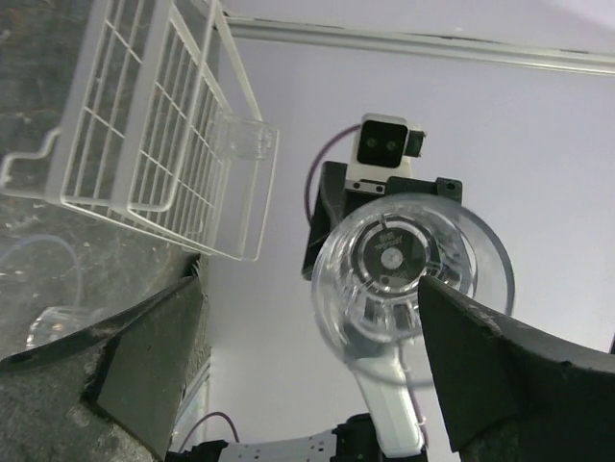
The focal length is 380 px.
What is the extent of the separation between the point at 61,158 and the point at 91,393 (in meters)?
0.27

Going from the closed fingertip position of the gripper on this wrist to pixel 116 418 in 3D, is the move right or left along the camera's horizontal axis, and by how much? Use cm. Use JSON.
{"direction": "left", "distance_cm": 4.2}

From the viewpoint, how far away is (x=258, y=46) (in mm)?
783

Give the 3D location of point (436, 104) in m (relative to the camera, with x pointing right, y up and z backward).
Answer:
(0.255, 0.261, -0.774)

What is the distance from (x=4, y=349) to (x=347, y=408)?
767 millimetres

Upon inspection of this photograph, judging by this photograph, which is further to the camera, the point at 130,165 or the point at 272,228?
the point at 272,228

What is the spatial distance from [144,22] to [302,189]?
44.5 centimetres

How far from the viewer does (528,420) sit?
0.07 metres

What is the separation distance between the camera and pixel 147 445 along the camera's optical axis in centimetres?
9.8

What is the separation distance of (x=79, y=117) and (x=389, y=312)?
0.28 meters

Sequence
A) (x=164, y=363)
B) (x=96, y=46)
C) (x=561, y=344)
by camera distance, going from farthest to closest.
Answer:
(x=96, y=46)
(x=164, y=363)
(x=561, y=344)

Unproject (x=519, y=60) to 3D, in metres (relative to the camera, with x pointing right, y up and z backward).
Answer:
(0.410, 0.339, -0.739)

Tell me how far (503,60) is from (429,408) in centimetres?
73.0

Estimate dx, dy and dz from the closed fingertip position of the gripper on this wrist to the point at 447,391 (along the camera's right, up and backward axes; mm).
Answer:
(43, -30, 35)

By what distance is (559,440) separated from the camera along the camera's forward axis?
0.07 metres

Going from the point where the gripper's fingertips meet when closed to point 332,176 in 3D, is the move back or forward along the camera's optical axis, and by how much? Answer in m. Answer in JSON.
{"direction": "forward", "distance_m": 0.153}

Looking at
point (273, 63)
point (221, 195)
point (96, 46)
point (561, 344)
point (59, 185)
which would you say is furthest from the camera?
point (273, 63)

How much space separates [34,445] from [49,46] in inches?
14.87

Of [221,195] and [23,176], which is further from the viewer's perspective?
[221,195]

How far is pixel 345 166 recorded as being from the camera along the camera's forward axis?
316mm

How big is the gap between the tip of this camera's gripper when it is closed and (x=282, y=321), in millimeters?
771

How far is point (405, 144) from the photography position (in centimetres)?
32.8

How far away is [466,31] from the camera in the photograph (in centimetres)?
69.9

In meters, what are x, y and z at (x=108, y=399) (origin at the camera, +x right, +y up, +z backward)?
(-0.044, -0.036, -0.080)

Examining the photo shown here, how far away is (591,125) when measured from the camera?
0.76 meters

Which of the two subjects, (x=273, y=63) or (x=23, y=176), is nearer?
(x=23, y=176)

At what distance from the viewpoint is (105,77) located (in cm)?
40.1
